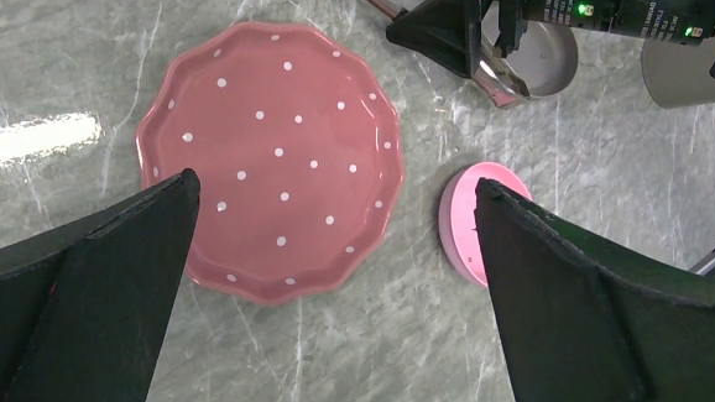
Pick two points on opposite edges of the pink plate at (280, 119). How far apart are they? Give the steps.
True span ≈ 19.3 cm
Edge pixels: (214, 40), (338, 285)
Span in the image = √((338 - 214)² + (285 - 40)²) = 275 px
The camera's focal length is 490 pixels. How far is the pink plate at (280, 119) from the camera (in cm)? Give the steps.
Depth = focal length × true span / span in the image = 490 × 19.3 / 275 = 34.4 cm
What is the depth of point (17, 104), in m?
0.285
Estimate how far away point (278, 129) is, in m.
0.354
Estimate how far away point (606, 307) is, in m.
0.071
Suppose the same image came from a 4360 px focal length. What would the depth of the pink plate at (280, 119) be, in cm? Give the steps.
Depth = focal length × true span / span in the image = 4360 × 19.3 / 275 = 306.0 cm
